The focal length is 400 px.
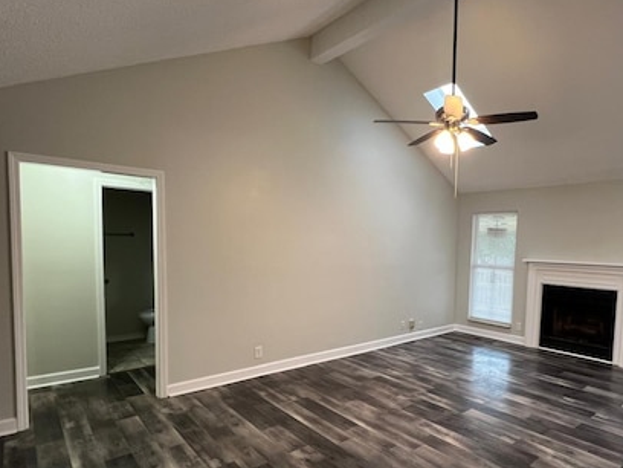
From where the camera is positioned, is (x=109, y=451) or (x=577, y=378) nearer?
(x=109, y=451)

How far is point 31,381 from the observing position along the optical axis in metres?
4.27

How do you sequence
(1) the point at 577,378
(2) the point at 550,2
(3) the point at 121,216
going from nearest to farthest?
(2) the point at 550,2 < (1) the point at 577,378 < (3) the point at 121,216

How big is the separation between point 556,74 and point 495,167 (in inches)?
71.5

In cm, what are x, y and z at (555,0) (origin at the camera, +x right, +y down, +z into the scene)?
(199, -187, 310)

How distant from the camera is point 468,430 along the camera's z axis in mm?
2842

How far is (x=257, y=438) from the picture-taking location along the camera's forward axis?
2.96 metres

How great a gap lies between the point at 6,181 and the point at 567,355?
19.9ft

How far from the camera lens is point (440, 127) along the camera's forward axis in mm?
3056

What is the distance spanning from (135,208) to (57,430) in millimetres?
3428

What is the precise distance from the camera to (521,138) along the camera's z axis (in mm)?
4559

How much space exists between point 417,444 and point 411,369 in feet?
5.68

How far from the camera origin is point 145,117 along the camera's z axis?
12.7 ft

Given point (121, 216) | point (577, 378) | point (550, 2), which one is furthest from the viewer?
point (121, 216)

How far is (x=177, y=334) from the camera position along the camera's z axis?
12.8 ft

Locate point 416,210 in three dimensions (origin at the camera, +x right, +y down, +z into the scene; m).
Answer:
(1.59, -0.33, 5.74)

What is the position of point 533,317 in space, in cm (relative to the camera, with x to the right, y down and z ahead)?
(322, 120, 516)

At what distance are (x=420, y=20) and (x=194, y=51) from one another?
6.81ft

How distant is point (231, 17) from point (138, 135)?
137 cm

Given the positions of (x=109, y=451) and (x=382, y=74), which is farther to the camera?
(x=382, y=74)

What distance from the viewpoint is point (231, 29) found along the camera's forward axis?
11.0 ft

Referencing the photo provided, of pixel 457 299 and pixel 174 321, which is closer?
pixel 174 321

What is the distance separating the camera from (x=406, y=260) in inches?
222
